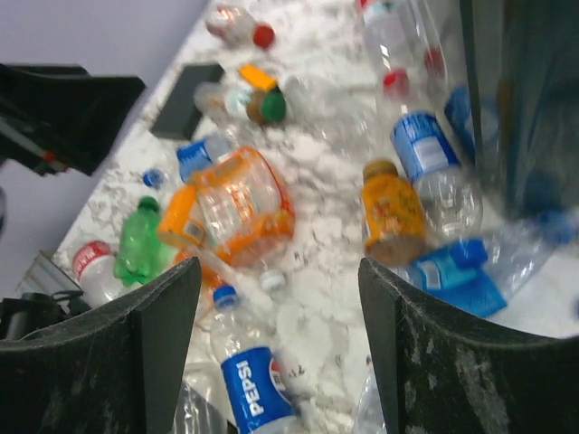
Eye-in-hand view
Q1. To remove the orange bottle at (394, 223) from the shot by discarding one half, right or left, which half goes?
A1. right

Q2. From the camera's view, which side of the orange bottle at (394, 223) faces away from the blue-labelled bottle at (262, 407), right or left, so a sideways reach there won't hit the blue-labelled bottle at (262, 407)?
A2. right

